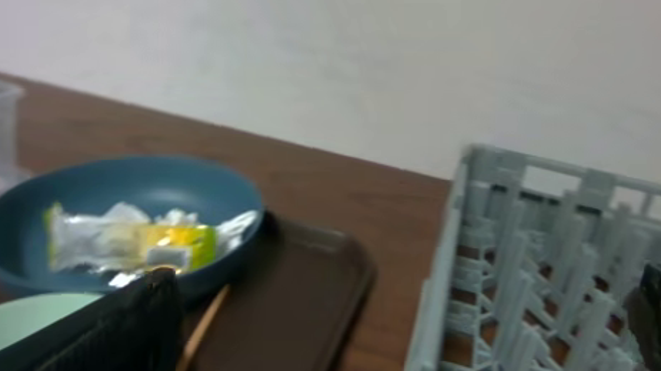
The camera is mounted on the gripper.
Horizontal and vertical move so the jaws point at the large brown serving tray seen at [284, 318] in meters?
=> left 0.091 meters, then down 0.208 meters
Left or right of the claw is the wooden stick?
=> left
How far up or down in the gripper frame must the TCP shift to be aligned with the wooden stick in meters?
=> down 0.196 meters
fingertips to the large brown serving tray, forward component along the gripper's axis only in meters?
=> about 0.197 meters
